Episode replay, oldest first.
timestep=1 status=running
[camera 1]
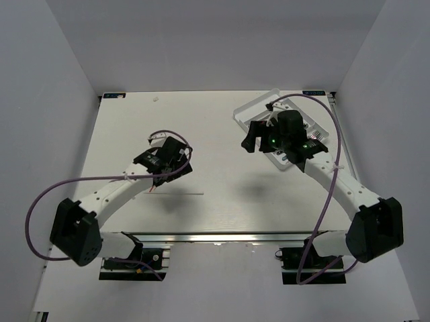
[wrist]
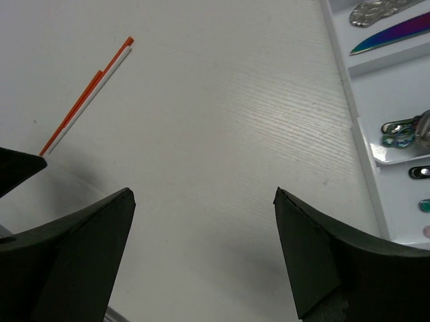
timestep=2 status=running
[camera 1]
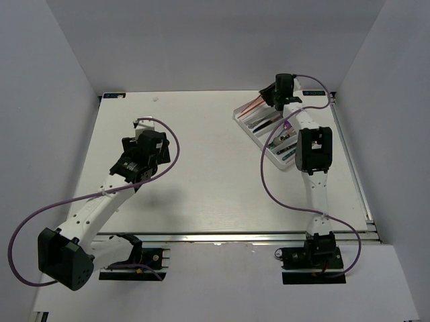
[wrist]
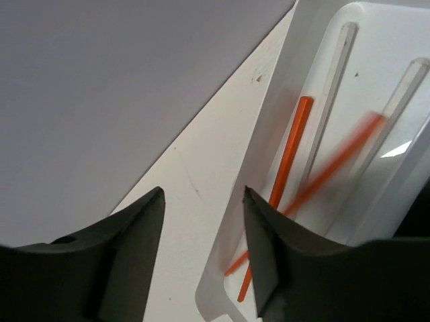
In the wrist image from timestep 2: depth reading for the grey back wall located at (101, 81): 0.18 m
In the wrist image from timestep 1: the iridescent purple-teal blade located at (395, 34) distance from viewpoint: 0.27 m
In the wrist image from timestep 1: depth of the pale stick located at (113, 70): 0.41 m
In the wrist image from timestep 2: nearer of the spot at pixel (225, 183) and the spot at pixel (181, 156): The spot at pixel (225, 183)
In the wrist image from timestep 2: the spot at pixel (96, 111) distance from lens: 0.21 m
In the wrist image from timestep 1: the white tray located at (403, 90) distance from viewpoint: 0.27 m
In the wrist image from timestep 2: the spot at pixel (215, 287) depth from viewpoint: 0.25 m
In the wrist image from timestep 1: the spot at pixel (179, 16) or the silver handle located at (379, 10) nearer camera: The silver handle located at (379, 10)
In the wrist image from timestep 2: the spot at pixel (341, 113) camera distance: 0.16 m
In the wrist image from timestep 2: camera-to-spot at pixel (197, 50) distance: 0.19 m
